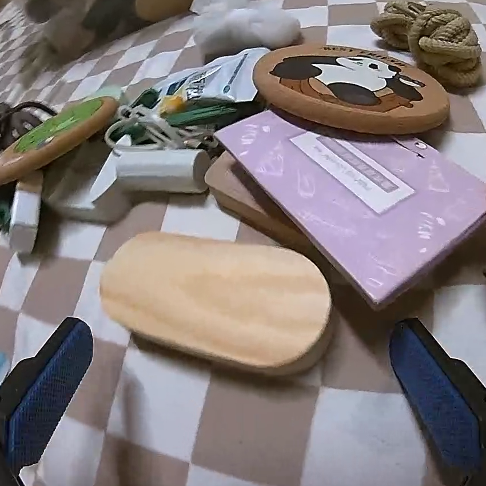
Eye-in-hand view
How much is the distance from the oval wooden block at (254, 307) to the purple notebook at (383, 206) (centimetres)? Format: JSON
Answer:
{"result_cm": 5.1}
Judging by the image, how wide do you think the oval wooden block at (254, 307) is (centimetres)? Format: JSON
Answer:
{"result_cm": 4.0}
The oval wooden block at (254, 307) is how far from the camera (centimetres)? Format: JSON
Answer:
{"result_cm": 10.6}
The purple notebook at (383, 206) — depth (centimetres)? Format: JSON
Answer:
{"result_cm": 10.3}
